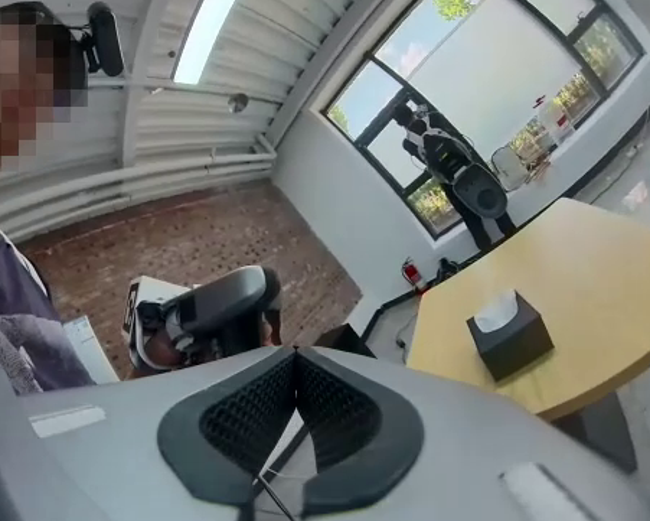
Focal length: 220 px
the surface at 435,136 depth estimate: 4.6 feet
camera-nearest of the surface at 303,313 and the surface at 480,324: The surface at 480,324
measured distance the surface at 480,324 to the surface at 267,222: 7.9 feet
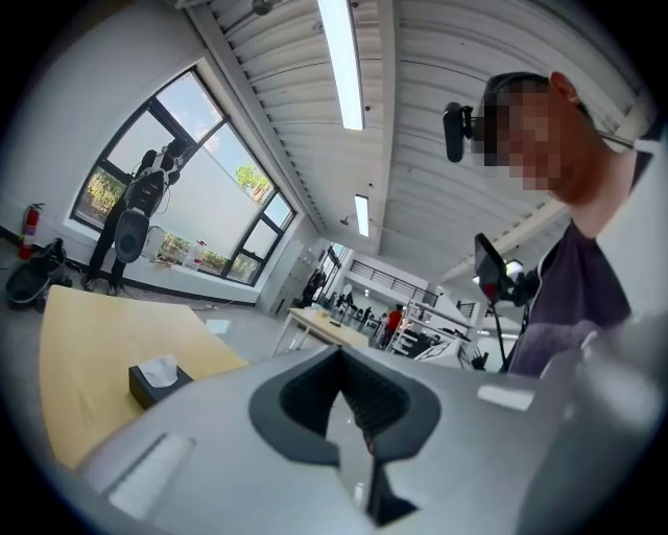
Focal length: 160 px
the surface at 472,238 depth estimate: 6.8 feet
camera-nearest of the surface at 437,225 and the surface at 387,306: The surface at 437,225
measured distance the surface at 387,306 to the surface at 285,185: 14.5 feet
